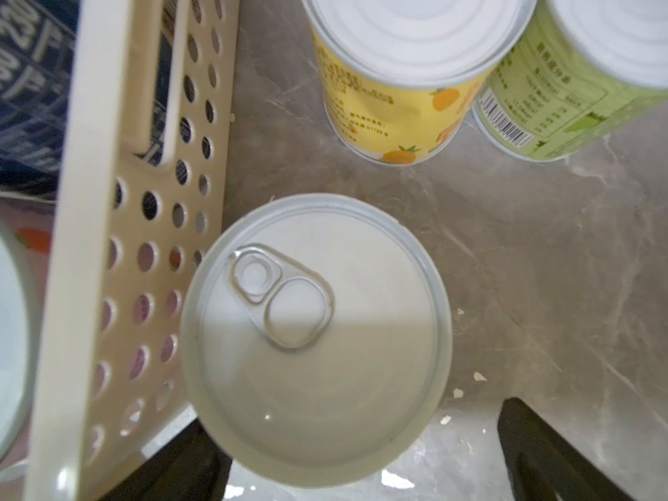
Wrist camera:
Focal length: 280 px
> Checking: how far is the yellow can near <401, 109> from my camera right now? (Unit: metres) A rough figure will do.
0.10 metres
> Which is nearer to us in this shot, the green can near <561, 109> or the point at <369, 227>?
the point at <369, 227>
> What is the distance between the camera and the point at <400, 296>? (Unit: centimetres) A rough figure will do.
8 centimetres
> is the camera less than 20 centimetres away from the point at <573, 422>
yes
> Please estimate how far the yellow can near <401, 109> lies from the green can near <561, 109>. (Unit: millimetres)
67 millimetres
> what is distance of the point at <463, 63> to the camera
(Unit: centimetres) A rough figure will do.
8 centimetres
